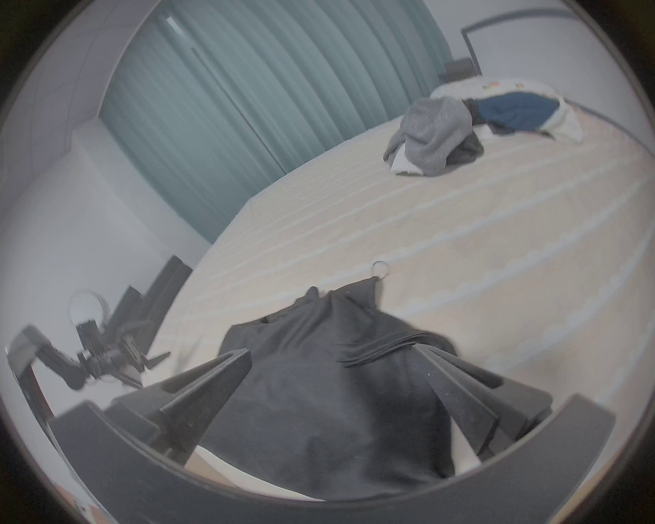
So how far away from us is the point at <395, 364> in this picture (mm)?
I'd say 126 mm.
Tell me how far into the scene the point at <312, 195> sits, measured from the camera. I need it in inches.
Roughly 21.5 in from the viewpoint.
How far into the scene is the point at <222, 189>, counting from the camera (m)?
It's roughly 1.646 m from the lens.
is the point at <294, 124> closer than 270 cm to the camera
yep
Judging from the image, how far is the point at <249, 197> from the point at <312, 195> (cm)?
I get 147.7 cm.
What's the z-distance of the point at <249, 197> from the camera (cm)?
The depth is 170.9 cm.
